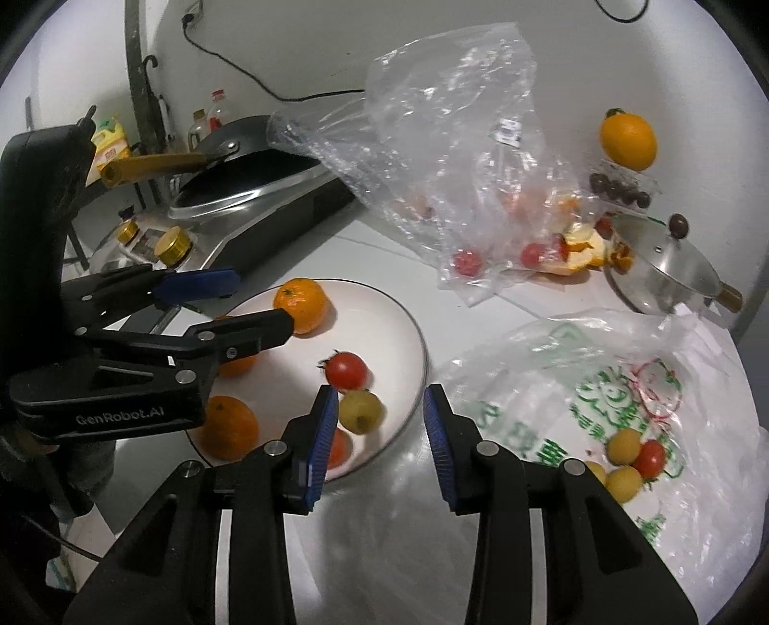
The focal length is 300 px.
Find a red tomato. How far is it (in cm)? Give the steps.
Location: (345, 369)
Endpoints: (328, 381), (364, 363)
Size in pixels = √((364 − 328)² + (381 − 363)²) = 40 px
Real size ≈ 2.6 cm
Distance = focal length × real size ÷ size in pixels = 300 × 2.6 ÷ 40 = 19.5 cm
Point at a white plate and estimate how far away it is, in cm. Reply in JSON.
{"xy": [366, 324], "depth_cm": 23.4}
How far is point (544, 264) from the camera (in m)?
0.265
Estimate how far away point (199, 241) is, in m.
0.249
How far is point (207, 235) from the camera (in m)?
0.251
